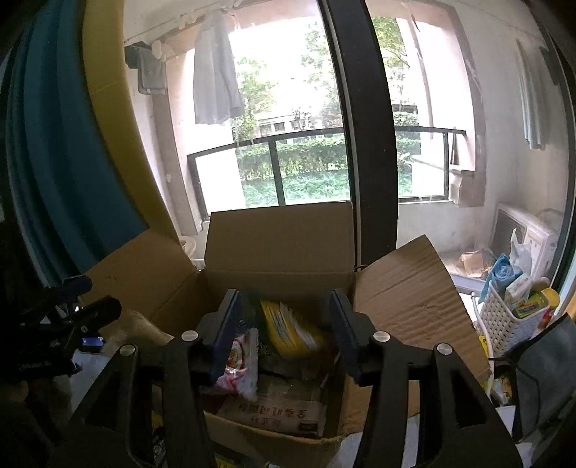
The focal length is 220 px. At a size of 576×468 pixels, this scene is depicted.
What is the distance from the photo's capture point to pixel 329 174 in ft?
5.62

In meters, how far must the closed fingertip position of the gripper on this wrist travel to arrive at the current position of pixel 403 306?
0.13

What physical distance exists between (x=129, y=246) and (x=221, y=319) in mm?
287

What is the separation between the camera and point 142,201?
0.30 metres

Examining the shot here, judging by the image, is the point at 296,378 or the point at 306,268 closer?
the point at 296,378

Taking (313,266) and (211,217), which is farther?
(211,217)

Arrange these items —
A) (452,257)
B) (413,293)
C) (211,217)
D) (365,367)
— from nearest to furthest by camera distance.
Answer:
(365,367) < (413,293) < (211,217) < (452,257)

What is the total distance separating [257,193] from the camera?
1.87 metres

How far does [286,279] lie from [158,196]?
0.829ft

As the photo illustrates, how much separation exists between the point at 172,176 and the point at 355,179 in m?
1.82

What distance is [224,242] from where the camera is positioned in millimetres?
390

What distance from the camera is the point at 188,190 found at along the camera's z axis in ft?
5.99

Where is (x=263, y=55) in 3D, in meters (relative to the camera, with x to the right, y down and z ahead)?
(-0.166, -1.344, 1.253)

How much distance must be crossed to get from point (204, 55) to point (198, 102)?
300mm

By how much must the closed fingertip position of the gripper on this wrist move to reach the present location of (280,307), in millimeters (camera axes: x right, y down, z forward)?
(-8, 80, 220)

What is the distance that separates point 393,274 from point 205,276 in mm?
316

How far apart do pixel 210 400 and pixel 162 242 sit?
26.7 cm

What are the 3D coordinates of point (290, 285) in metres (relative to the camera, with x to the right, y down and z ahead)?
(0.008, 0.079, 0.348)

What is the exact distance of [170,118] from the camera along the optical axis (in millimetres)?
1435

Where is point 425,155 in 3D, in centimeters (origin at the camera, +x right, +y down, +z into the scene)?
(120.8, -69.2, 154.9)

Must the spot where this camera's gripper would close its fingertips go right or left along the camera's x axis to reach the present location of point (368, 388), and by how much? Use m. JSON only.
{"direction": "right", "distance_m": 0.066}

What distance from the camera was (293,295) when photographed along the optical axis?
1.160 feet

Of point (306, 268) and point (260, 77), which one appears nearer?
point (306, 268)

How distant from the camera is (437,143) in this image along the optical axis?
4.811 ft

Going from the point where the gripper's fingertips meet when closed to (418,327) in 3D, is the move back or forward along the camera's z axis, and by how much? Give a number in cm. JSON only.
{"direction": "forward", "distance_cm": 2.4}

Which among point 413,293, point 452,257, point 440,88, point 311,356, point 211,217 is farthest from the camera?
point 452,257

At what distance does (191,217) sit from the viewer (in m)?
1.88
